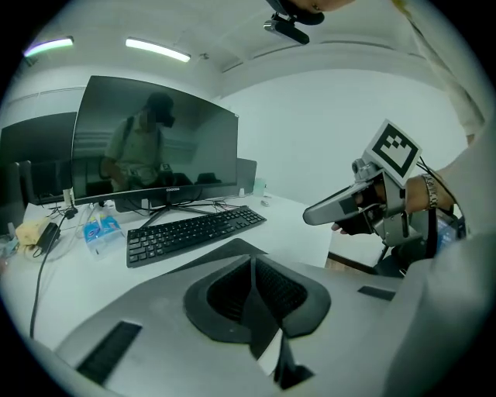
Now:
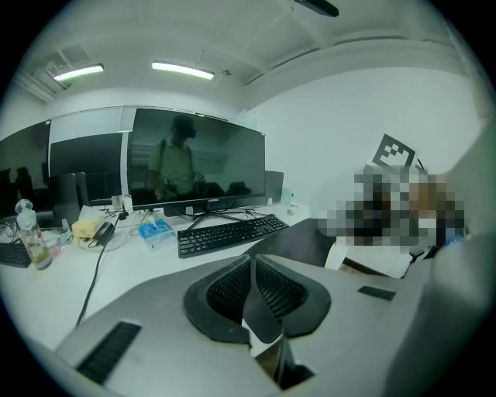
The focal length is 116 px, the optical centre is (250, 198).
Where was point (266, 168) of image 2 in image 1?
[239, 156]
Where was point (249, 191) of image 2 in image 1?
[219, 181]
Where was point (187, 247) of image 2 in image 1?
[138, 252]
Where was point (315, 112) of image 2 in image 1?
[292, 104]
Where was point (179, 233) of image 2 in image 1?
[129, 232]
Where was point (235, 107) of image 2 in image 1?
[209, 92]
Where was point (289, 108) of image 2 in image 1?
[266, 98]
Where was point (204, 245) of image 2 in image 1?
[159, 248]
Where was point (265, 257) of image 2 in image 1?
on the gripper
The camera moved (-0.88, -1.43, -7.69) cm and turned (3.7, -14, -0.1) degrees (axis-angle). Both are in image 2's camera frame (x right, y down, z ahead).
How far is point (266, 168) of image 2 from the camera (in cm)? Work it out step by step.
In image 1: (239, 156)
Lens distortion: small
Corrected for the turn = (239, 156) rotated by (-3.7, 14, 0.1) degrees = (268, 164)
Shift in y = 164 - 168 = -4 px, too small to triangulate
Estimated depth ≈ 204.6 cm
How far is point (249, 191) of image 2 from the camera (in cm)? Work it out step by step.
In image 1: (219, 181)
Lens distortion: small
Corrected for the turn = (219, 181) rotated by (-3.7, 14, 0.1) degrees = (248, 189)
Shift in y = 189 - 191 = -2 px, too small to triangulate
Estimated depth ≈ 58.5 cm
